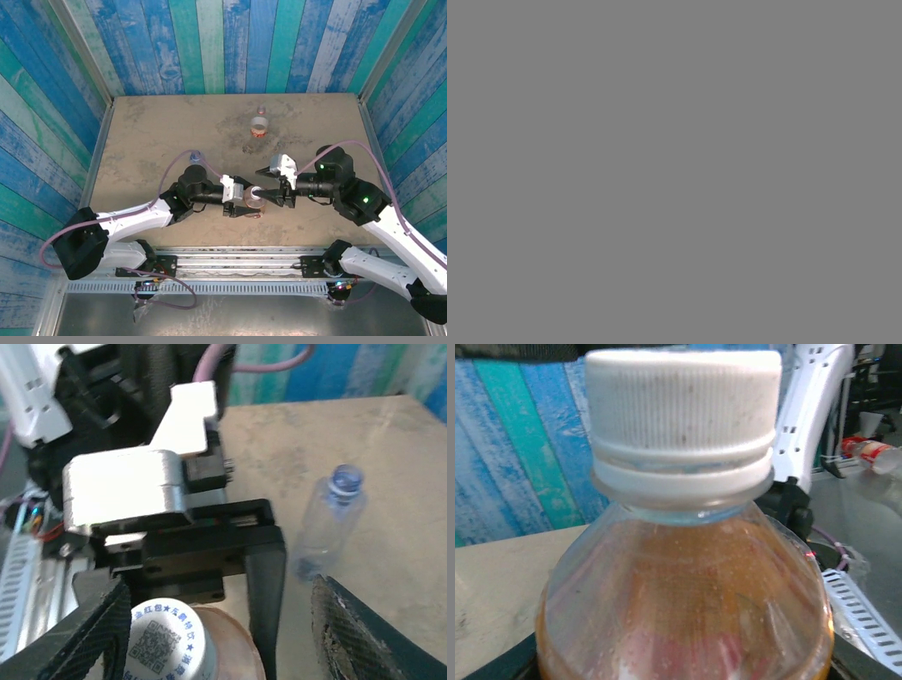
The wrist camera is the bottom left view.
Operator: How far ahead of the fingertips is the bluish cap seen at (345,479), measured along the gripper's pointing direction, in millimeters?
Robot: Along the tool axis, the bluish cap seen at (345,479) sits beyond the tool tip by 238 millimeters.
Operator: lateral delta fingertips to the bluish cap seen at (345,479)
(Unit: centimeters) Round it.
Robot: Lining my fingers up with the bluish cap seen at (345,479) takes a sideways move of 13 centimeters right.
